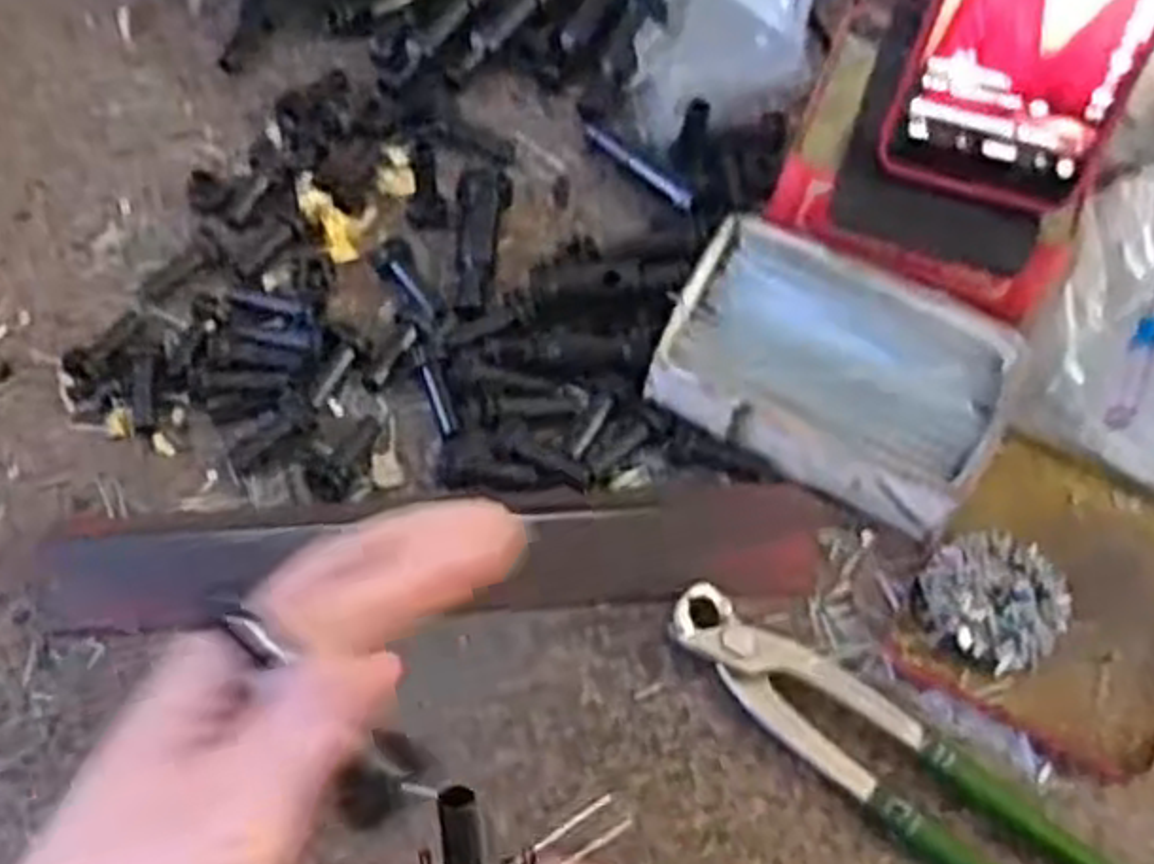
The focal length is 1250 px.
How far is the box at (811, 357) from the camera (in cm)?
49.6
